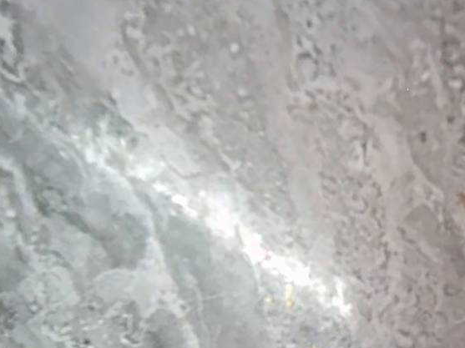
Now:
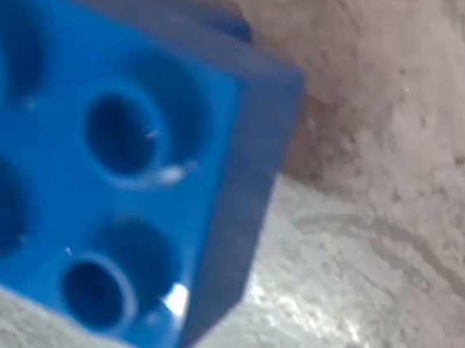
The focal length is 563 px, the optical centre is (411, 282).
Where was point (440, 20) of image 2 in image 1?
out of view
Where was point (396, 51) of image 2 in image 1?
out of view
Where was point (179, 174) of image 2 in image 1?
out of view
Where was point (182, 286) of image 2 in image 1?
moved
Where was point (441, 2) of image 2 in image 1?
out of view
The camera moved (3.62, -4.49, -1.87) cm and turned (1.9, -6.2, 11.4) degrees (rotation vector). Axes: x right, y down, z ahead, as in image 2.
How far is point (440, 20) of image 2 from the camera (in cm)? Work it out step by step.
In image 1: out of view, so can't triangulate
Depth ≈ 8.4 cm
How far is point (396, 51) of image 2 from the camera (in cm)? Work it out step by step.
In image 1: out of view, so can't triangulate
Depth ≈ 8.6 cm
